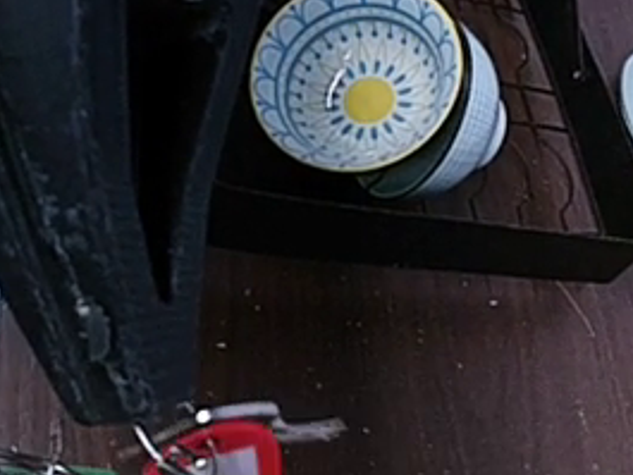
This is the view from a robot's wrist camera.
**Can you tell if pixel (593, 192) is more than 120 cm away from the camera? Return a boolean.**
False

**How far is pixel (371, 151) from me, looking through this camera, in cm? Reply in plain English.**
The z-distance from the camera to pixel (371, 151) is 46.0 cm.

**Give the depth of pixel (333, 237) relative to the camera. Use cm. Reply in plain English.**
Along the camera's viewing axis, pixel (333, 237) is 41.4 cm out.

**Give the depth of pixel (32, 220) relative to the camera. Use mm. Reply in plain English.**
The camera is separated from pixel (32, 220) by 94 mm.

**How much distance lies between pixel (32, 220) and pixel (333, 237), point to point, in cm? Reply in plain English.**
Pixel (32, 220) and pixel (333, 237) sit about 32.2 cm from each other.

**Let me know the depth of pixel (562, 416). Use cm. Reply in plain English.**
From where the picture was taken, pixel (562, 416) is about 46.7 cm away.

